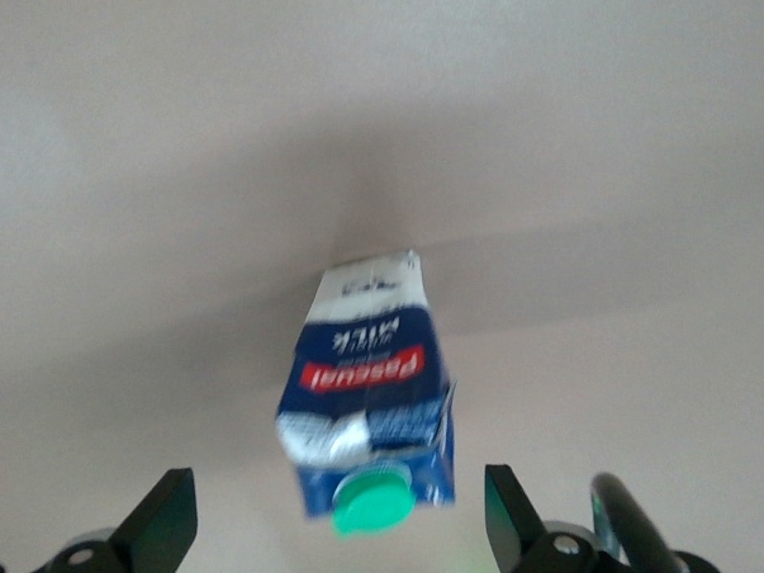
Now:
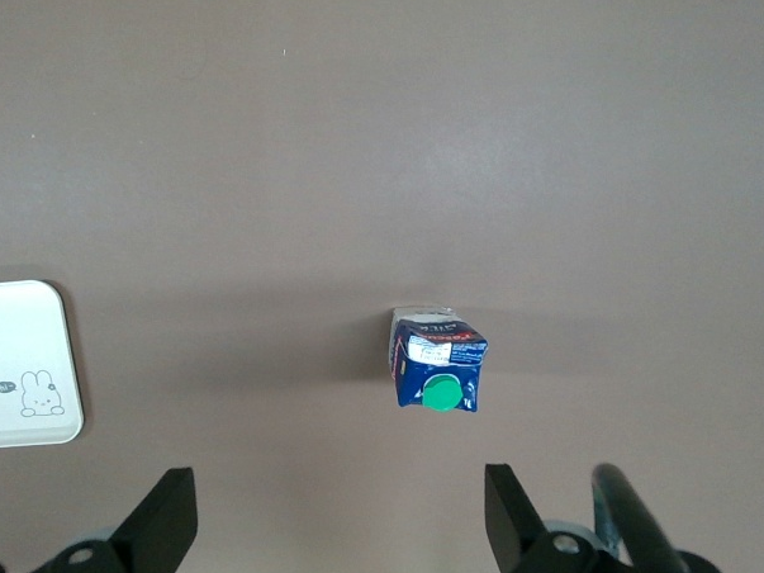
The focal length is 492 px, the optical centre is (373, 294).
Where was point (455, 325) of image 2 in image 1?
[398, 322]
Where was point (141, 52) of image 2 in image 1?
out of view
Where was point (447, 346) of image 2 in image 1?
[358, 424]
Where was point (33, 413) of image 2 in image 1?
out of view
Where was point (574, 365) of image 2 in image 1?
[631, 294]
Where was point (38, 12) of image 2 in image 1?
out of view
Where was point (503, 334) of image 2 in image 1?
[507, 271]
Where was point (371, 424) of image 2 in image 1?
hidden
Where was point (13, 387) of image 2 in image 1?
out of view
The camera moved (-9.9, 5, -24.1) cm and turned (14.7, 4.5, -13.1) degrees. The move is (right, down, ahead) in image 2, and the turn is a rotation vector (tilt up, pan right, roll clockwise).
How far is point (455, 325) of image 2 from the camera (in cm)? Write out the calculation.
Same point in image 1: (398, 322)
Lens distortion: small
With the camera's turn undone = (398, 322) rotated by (-14.7, -4.5, 13.1) degrees = (337, 453)
Parallax in y = 453 - 325 = 128 px
Pixels from centre = 453 - 294 = 159 px
Depth = (focal length * move down - pixels from centre * move ahead) / parallax = (492 * 5 - 159 * (-24.1)) / 128 = (2460 - (-3831.9)) / 128 = 6291.9 / 128 = 49.2 cm
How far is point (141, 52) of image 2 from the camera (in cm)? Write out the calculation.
Same point in image 1: out of view, so can't triangulate
Estimated depth: about 58.0 cm
